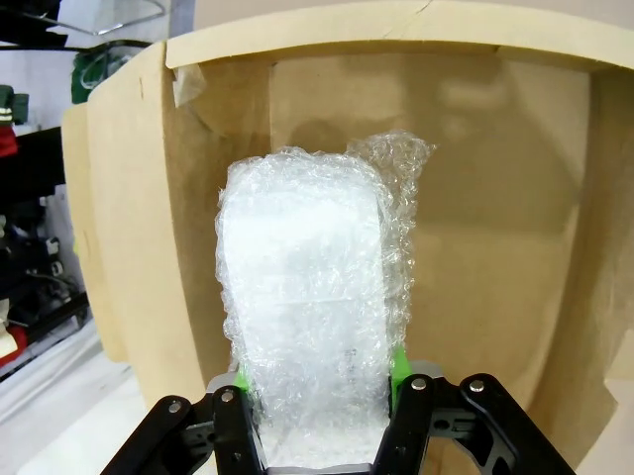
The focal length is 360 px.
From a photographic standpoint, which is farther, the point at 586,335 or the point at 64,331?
the point at 64,331

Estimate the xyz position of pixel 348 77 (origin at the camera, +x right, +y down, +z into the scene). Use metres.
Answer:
(0.015, -0.087, 0.176)

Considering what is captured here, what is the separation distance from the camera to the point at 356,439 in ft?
0.380

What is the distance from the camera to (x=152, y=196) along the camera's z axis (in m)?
0.143

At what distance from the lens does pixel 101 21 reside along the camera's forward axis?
48.80 inches

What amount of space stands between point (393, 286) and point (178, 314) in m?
0.104

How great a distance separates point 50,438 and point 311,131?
1301 mm

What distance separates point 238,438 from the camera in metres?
0.081

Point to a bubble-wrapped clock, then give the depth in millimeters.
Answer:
[308,328], 105 millimeters

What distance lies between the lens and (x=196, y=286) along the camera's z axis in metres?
0.155

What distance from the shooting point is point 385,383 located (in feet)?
0.359

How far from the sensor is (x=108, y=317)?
0.274 metres

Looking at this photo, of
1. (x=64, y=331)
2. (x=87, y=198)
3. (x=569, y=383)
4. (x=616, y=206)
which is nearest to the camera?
(x=616, y=206)

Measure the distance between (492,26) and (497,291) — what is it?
0.485 feet

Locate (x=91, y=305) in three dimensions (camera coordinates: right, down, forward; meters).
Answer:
(-0.207, 0.056, 0.278)

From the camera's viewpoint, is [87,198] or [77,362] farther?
[77,362]

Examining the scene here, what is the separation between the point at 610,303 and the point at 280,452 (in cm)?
15.1

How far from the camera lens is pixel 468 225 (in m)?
0.180
